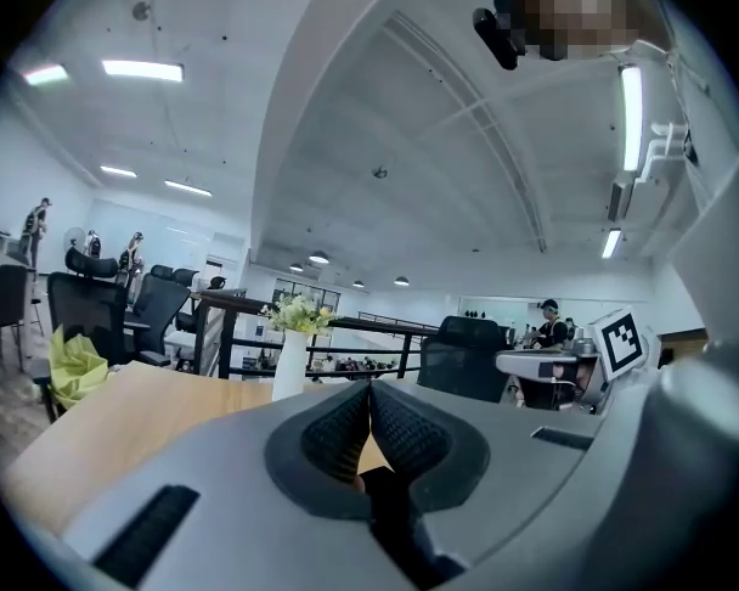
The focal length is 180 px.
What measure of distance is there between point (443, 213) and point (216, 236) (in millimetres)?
5428

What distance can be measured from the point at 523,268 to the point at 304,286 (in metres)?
6.868

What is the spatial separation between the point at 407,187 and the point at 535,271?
385.0 cm

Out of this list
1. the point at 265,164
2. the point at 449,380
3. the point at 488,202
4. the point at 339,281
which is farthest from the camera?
the point at 339,281

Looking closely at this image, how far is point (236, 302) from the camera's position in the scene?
2.716ft

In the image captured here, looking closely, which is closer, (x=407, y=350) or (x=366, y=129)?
(x=407, y=350)

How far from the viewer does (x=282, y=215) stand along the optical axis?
174.42 inches

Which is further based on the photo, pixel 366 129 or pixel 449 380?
pixel 366 129

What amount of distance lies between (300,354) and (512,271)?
5618 mm

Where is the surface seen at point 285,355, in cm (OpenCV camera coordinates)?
(-24.5, 17.7, 49.4)

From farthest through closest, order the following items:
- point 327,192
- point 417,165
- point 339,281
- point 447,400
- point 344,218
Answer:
point 339,281 > point 344,218 > point 327,192 > point 417,165 > point 447,400

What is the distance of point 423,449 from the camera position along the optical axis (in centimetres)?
6.7

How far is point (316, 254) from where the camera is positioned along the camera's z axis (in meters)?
4.248

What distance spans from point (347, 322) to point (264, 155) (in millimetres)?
1514

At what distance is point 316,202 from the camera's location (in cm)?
388.0

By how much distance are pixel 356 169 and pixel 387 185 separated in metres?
0.649

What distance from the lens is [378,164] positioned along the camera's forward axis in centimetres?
268.5

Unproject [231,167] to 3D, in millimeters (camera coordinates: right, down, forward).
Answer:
(-2851, -2655, 2765)

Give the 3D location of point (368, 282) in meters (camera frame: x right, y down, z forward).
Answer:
(-0.021, -0.455, 6.500)

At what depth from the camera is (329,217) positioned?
4415 millimetres

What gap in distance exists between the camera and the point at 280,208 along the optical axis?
4140 millimetres

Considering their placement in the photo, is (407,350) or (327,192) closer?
(407,350)

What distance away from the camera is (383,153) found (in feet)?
8.011
